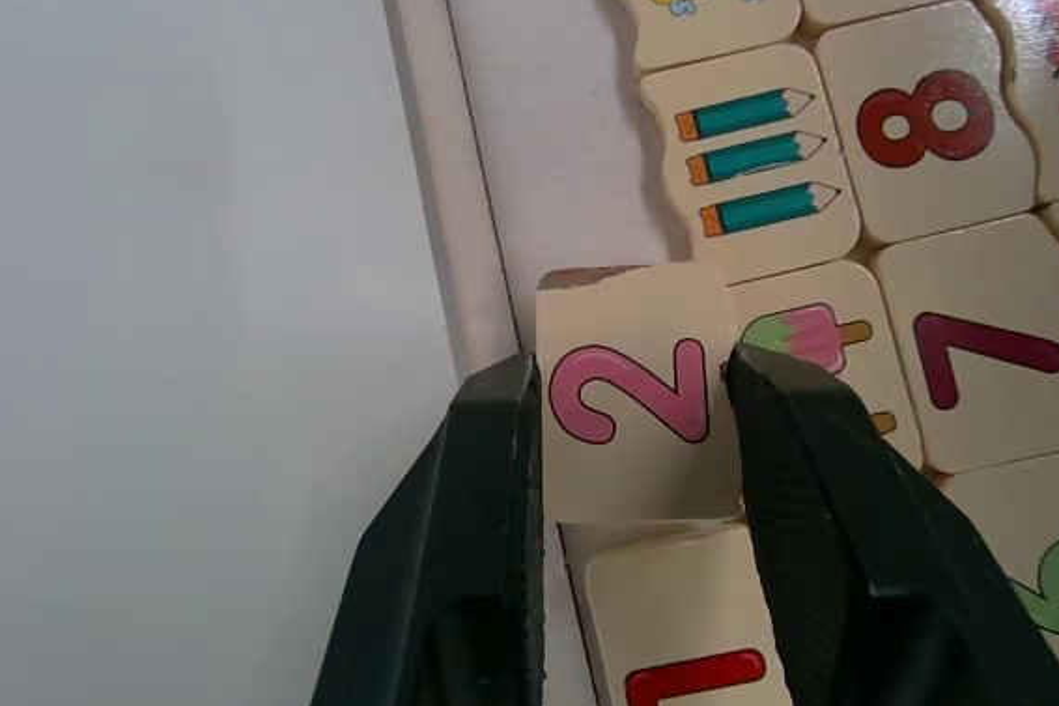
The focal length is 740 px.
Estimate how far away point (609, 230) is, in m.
0.121
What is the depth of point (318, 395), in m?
0.125
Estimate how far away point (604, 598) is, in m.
0.115
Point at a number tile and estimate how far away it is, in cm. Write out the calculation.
Pixel: (1007, 387)
Edge pixels: (961, 231), (1024, 456)
Size in pixels = √((1024 - 961)² + (456 - 231)²) = 234 px
Physical size ≈ 3.6 cm
Distance = focal length × physical size / size in pixels = 740 × 3.6 / 234 = 11.4 cm
